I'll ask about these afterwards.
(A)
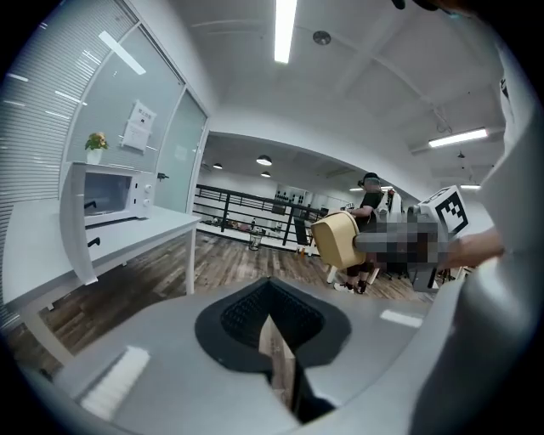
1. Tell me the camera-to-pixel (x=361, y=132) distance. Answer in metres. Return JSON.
{"value_m": 2.38}
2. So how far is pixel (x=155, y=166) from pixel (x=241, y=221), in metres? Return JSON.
{"value_m": 2.03}
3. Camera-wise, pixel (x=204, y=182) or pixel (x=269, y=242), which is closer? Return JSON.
{"value": "pixel (x=269, y=242)"}
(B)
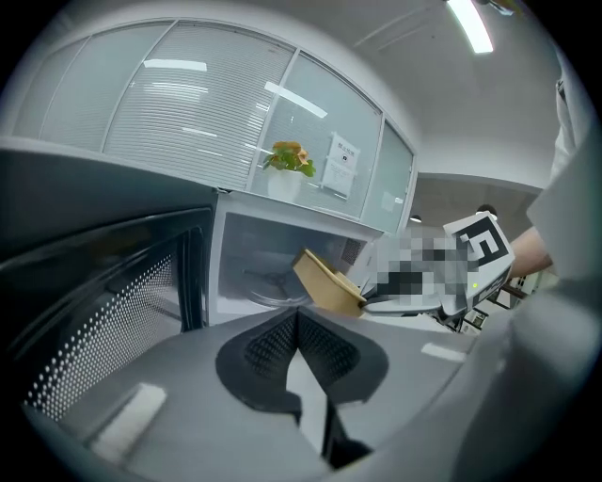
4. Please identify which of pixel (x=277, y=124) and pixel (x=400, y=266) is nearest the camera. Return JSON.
{"value": "pixel (x=400, y=266)"}
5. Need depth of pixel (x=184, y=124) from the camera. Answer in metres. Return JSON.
{"value_m": 0.59}
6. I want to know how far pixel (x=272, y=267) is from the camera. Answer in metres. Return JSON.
{"value_m": 0.42}
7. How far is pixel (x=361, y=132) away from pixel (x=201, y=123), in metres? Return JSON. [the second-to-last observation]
{"value_m": 3.53}
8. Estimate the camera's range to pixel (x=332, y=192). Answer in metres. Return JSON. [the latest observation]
{"value_m": 1.15}
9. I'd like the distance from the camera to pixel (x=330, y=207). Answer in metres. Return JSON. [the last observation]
{"value_m": 1.19}
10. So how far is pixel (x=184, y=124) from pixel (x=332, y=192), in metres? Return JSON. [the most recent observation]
{"value_m": 1.17}
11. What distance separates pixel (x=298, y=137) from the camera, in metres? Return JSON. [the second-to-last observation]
{"value_m": 2.35}
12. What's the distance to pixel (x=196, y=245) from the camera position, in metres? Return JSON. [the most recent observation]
{"value_m": 0.13}
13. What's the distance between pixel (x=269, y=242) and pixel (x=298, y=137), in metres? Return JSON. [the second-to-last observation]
{"value_m": 2.27}
